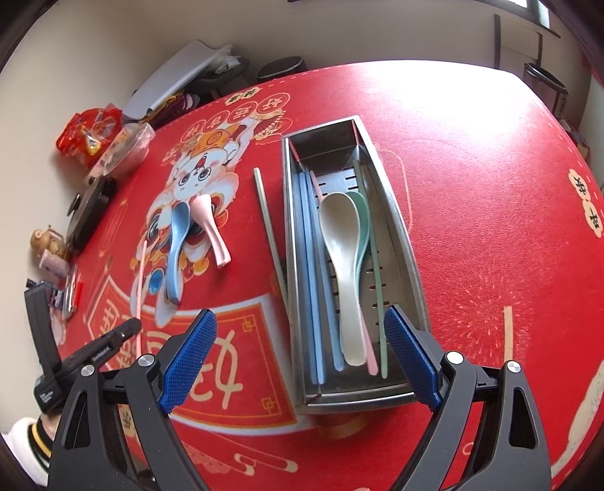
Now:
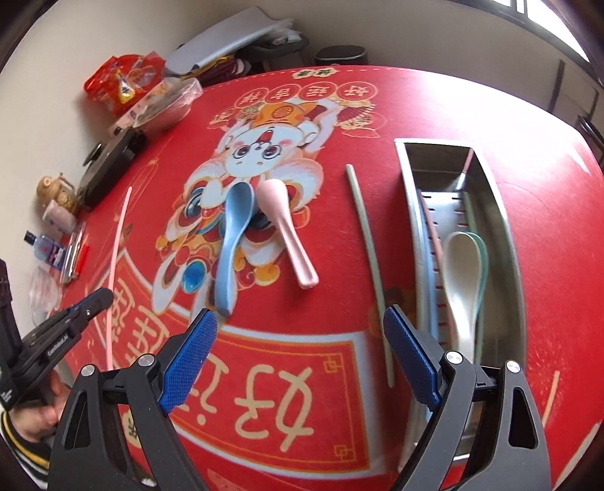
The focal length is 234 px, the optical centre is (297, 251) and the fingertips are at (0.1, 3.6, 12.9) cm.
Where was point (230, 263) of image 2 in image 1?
[175, 264]
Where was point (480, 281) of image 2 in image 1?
[361, 231]
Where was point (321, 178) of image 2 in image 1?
[237, 184]
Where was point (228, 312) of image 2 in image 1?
[178, 301]
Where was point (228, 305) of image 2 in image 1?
[177, 295]
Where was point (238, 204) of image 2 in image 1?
[179, 220]
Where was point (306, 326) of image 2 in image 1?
[227, 298]
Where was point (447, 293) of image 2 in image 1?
[328, 249]
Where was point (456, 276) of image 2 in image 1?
[334, 231]
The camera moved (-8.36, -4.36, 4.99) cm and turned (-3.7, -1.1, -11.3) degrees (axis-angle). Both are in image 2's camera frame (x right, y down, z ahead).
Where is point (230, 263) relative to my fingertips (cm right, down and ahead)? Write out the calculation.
In image 1: (175, 264)
Lens distortion: too large to triangulate
Depth ≈ 21.4 cm
Right of the camera ≈ -6.3 cm
Down from the camera ≈ 1.2 cm
Offset = (right, down, depth) - fingertips = (-6.3, 1.2, 21.4) - (0.1, 3.6, 12.9) = (-6.4, -2.4, 8.5) cm
Would the fingertips close on that exact spot? no
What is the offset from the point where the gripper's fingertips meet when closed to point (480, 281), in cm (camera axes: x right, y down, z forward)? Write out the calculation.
In image 1: (361, 231)
Lens distortion: too large to triangulate
Depth ≈ 14.1 cm
Right of the camera ≈ 14.4 cm
Down from the camera ≈ 2.4 cm
Offset = (right, down, depth) - fingertips = (14.4, 2.4, 14.1) - (0.1, 3.6, 12.9) = (14.3, -1.2, 1.2) cm
Would the fingertips close on that exact spot? no
